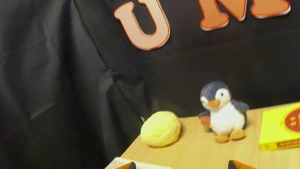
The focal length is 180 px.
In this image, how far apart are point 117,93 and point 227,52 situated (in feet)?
2.425

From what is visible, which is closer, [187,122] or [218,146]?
[218,146]

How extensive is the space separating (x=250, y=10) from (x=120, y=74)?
85.5 cm

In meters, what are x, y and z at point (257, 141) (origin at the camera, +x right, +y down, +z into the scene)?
(0.331, 0.207, 0.464)

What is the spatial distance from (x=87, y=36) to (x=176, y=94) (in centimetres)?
72.2

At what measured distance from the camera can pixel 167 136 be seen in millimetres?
638

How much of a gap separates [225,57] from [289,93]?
338mm

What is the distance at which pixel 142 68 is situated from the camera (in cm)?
106.8

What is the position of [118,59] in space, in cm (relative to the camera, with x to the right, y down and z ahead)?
(-20.3, -18.1, 111.4)

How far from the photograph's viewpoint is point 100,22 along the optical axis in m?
1.044

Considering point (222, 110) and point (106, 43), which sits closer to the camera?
point (222, 110)

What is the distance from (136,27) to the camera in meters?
0.917

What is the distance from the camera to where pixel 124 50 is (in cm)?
108.5

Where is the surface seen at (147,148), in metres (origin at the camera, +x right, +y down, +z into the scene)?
(-0.017, 0.301, 0.699)

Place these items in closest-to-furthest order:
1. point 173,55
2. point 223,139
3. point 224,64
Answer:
point 223,139 < point 224,64 < point 173,55

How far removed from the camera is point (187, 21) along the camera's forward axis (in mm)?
733

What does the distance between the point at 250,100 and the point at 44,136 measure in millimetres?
1067

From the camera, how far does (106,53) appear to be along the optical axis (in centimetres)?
112.4

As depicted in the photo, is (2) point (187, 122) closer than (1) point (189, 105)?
Yes

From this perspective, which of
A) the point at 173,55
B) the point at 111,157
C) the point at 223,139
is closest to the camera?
the point at 223,139

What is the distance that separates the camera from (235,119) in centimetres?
52.1

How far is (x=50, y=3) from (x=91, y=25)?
39.5cm

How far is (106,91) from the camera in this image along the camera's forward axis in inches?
43.97
